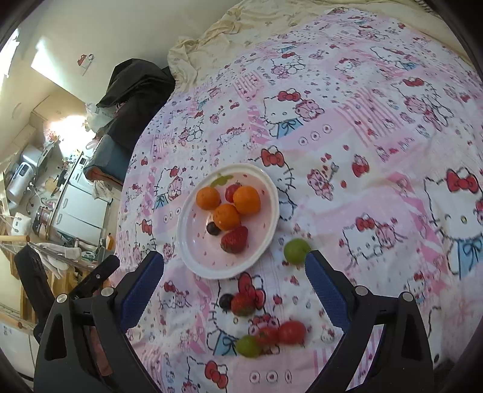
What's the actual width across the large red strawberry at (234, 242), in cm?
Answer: about 3.6 cm
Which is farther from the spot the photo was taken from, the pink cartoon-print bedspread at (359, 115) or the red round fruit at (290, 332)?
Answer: the pink cartoon-print bedspread
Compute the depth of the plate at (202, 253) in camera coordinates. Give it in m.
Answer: about 0.309 m
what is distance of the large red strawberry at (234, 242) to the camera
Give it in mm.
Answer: about 257 mm
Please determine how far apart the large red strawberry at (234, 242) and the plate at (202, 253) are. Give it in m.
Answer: about 0.082 m
